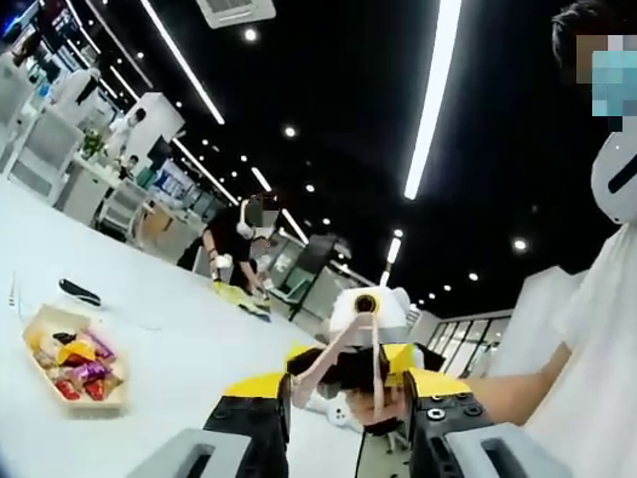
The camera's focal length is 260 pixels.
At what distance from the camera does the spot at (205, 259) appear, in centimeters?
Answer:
152.2
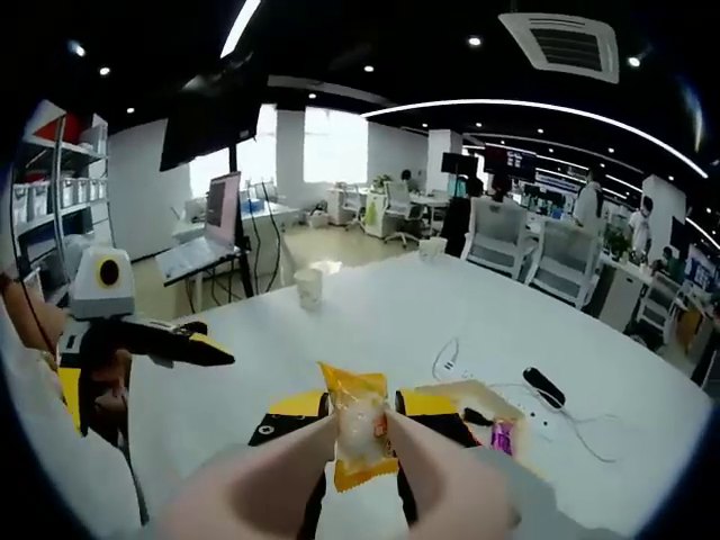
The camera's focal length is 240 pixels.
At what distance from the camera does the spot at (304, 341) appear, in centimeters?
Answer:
47.5
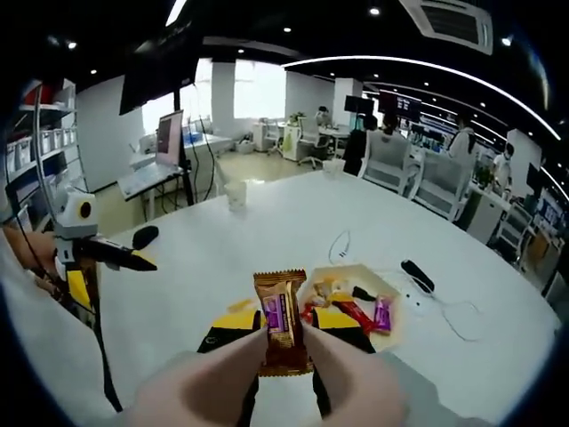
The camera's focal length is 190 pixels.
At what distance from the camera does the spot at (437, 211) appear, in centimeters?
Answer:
125.4
